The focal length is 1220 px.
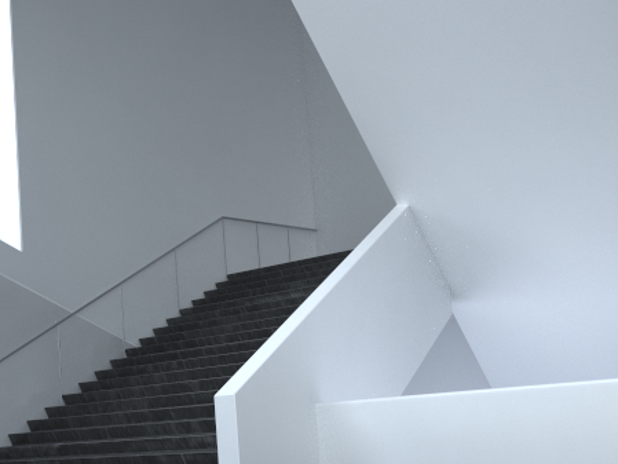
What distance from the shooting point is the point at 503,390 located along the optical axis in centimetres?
1138

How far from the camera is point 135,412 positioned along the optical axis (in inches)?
648

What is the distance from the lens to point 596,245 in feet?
49.6

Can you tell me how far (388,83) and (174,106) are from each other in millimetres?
8453

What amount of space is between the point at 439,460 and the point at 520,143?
4.21 m

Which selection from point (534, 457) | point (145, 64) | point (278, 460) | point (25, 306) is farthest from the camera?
point (145, 64)

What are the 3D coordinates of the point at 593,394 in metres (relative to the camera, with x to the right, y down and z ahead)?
(2.51, 1.44, 10.60)

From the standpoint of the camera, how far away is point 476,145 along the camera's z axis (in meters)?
14.9

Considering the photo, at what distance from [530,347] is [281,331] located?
262 inches

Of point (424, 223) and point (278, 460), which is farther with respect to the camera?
point (424, 223)

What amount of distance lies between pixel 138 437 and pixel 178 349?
375cm

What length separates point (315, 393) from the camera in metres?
13.3

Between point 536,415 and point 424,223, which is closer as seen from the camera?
point 536,415

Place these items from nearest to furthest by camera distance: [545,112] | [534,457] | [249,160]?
[534,457], [545,112], [249,160]

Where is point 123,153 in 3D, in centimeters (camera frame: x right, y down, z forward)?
(-314, -134, 2120)

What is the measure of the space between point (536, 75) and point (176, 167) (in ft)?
34.6

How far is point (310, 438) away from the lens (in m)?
13.1

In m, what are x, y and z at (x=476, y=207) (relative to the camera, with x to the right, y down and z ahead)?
(2.23, -0.33, 16.06)

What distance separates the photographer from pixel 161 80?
22383 mm

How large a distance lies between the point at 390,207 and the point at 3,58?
8.52 meters

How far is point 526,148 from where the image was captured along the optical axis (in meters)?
14.3

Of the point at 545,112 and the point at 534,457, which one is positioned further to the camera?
the point at 545,112

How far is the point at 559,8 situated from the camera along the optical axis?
1197 centimetres
